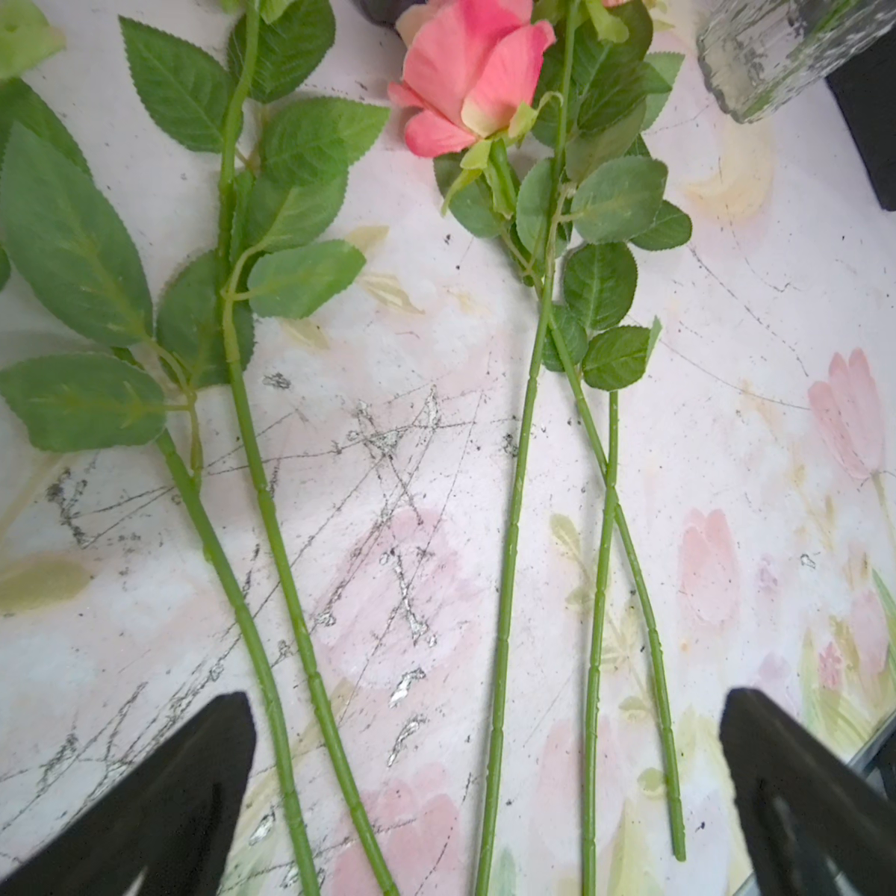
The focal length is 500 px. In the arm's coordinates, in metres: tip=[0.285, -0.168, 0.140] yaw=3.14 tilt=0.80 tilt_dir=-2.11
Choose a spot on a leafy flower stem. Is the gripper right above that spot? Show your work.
Leafy flower stem: pixel (185, 483)
Going straight down, the gripper lands at: (346, 626)
Error right in the picture ≈ -0.060 m
Error up in the picture ≈ 0.051 m
Picture right, in the arm's axes = (cos(yaw), sin(yaw)) = (cos(3.14), sin(3.14)) = (-1.000, 0.002)
Picture up, in the arm's axes = (-sin(yaw), cos(yaw)) = (-0.002, -1.000)
Move = error right × picture right + error up × picture up = -0.060 × (-1.000, 0.002) + 0.051 × (-0.002, -1.000) = (0.060, -0.051) m
New position = tip + move = (0.285, -0.168) + (0.060, -0.051) = (0.345, -0.219) m
Length of the move = √(0.060² + (-0.051)²) = 0.079 m
Lined up (within 0.02 m)? 0.079 ≥ 0.02, so no
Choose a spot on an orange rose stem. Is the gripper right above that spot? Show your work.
Orange rose stem: pixel (608, 508)
Going straight down, the gripper lands at: (346, 626)
Error right in the picture ≈ 0.132 m
Error up in the picture ≈ 0.047 m
Picture right, in the arm's axes = (cos(yaw), sin(yaw)) = (cos(3.14), sin(3.14)) = (-1.000, 0.002)
Picture up, in the arm's axes = (-sin(yaw), cos(yaw)) = (-0.002, -1.000)
Move = error right × picture right + error up × picture up = 0.132 × (-1.000, 0.002) + 0.047 × (-0.002, -1.000) = (-0.132, -0.047) m
New position = tip + move = (0.285, -0.168) + (-0.132, -0.047) = (0.153, -0.215) m
Length of the move = √((-0.132)² + (-0.047)²) = 0.140 m
Lined up (within 0.02 m)? 0.140 ≥ 0.02, so no
